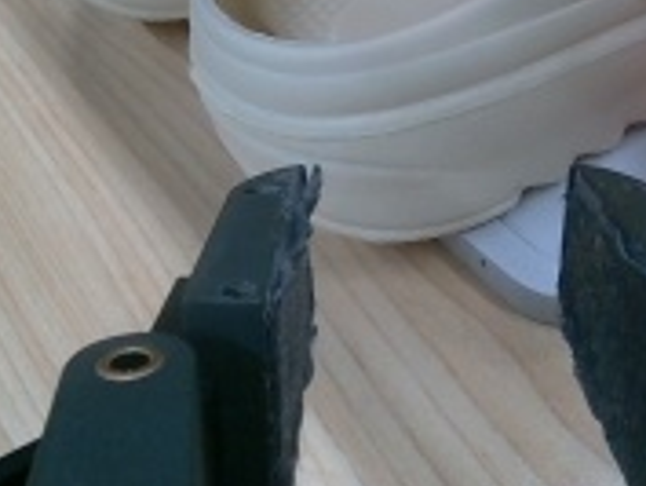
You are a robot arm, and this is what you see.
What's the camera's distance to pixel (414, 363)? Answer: 18.3 cm
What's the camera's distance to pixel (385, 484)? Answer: 16.9 cm
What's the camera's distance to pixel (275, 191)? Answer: 9.8 cm
